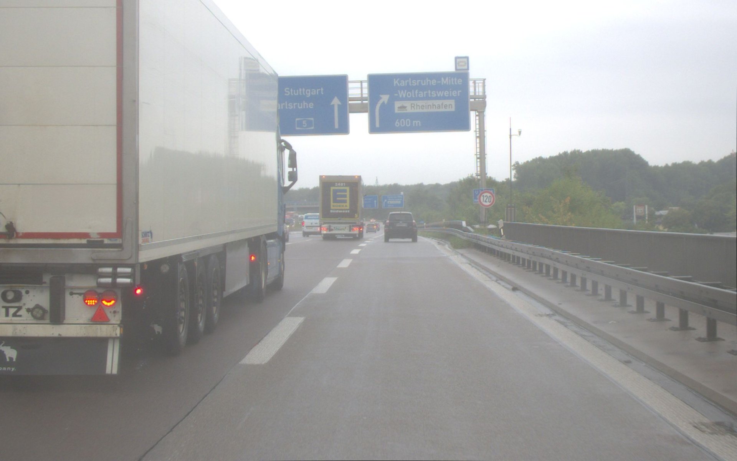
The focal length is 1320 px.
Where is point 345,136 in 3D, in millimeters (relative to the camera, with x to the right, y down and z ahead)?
(-1231, -5222, 77804)

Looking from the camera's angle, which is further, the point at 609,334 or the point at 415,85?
the point at 415,85

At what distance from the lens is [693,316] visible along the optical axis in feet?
49.6

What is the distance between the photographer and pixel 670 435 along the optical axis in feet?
30.4

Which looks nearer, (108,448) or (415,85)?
(108,448)

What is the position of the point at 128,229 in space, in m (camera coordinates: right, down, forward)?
(-1.82, 0.03, 10.05)

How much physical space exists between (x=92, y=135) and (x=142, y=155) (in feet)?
1.30

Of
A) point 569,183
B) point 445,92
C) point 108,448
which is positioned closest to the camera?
point 108,448

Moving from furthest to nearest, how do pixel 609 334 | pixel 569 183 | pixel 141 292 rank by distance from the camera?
1. pixel 569 183
2. pixel 609 334
3. pixel 141 292

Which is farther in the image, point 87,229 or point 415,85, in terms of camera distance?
point 415,85

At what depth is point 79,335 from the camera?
32.1 ft

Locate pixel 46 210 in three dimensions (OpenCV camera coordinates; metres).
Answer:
(-2.37, -0.11, 9.74)

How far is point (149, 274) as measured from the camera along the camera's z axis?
1143 centimetres

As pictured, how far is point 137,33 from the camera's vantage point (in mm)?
10124

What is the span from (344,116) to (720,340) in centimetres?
6451

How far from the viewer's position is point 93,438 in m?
7.88

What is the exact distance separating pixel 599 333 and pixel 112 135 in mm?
8388

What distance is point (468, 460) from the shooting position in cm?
825

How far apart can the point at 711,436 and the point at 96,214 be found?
4.71 metres

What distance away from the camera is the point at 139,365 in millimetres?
9804

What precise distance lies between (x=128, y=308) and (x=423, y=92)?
68411 mm

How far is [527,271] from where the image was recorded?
31.1 m

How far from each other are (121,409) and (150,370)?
38 cm
